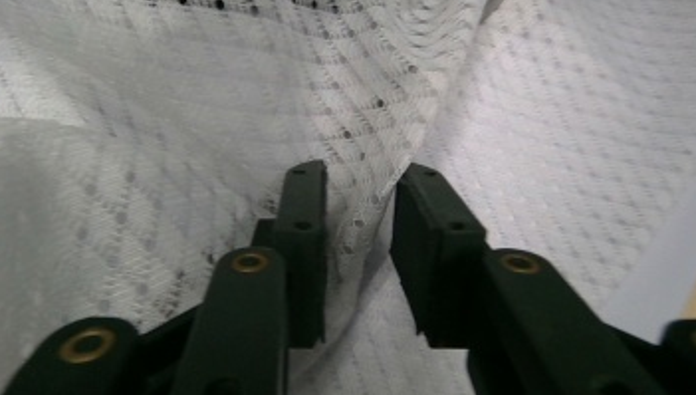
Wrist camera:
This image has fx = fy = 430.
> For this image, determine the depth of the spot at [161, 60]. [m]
0.104 meters
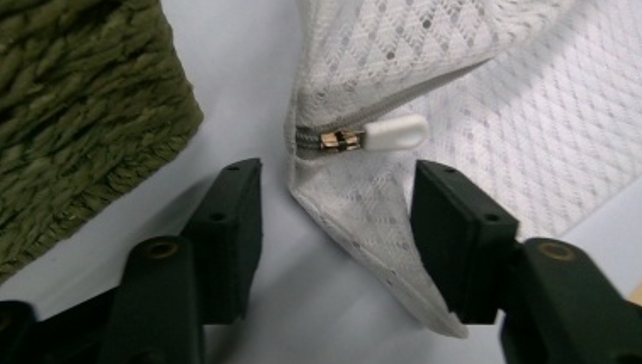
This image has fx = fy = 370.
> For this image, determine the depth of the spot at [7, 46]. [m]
0.046 meters
